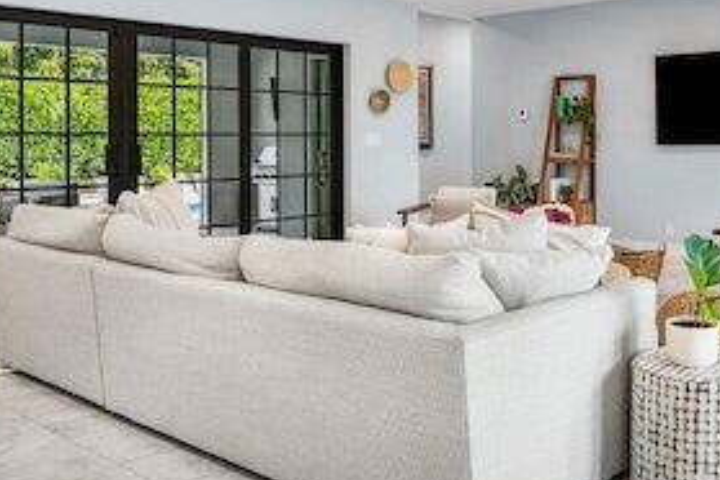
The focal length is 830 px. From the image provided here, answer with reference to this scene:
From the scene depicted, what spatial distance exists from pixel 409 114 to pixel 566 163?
1724 millimetres

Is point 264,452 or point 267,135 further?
point 267,135

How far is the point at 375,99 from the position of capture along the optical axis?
303 inches

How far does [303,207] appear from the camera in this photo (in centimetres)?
757

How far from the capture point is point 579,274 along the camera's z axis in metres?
2.59

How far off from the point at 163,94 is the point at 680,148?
453 cm

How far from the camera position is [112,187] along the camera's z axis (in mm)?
6249

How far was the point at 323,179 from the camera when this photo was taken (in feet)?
25.2

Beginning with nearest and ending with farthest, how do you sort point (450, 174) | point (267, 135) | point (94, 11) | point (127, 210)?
1. point (127, 210)
2. point (94, 11)
3. point (267, 135)
4. point (450, 174)

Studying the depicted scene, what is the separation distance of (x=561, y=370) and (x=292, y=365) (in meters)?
0.83

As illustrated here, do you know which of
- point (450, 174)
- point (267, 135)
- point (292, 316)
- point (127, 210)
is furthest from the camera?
point (450, 174)

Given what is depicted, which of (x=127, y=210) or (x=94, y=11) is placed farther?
(x=94, y=11)

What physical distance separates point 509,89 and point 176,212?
5.30 metres

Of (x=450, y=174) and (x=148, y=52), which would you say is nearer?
(x=148, y=52)

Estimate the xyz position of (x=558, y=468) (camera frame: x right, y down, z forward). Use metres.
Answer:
(0.60, 0.67, 2.47)

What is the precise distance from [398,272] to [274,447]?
2.62 ft

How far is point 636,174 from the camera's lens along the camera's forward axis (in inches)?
305

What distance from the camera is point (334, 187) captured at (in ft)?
25.3

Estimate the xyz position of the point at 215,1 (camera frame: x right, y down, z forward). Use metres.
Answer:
(-1.10, -1.88, 6.63)

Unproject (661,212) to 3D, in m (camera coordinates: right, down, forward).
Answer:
(2.88, -0.25, 7.58)

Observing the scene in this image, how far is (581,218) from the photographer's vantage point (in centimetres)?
783

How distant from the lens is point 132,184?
20.8 feet

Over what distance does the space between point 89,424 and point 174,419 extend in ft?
1.76
